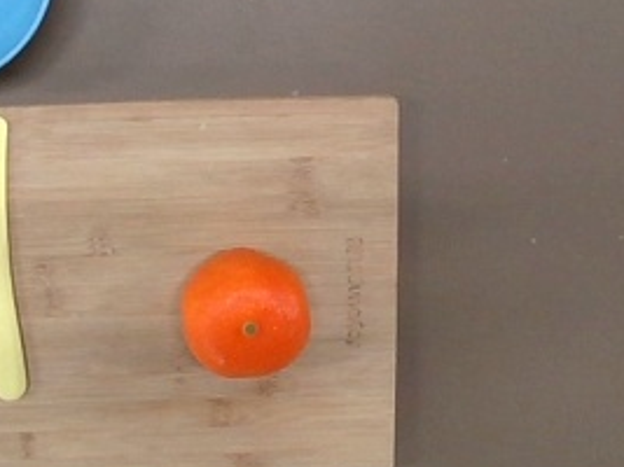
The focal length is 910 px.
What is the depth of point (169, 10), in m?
0.530
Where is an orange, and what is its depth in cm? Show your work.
Position in the image: (248, 321)
Endpoints: (246, 248), (246, 377)
Span in the image = 377 - 248 = 129 px
True span ~ 7.2 cm
Depth = focal length * true span / span in the image = 910 * 7.2 / 129 = 50.8 cm
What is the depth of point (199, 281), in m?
0.511
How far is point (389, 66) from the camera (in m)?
0.538
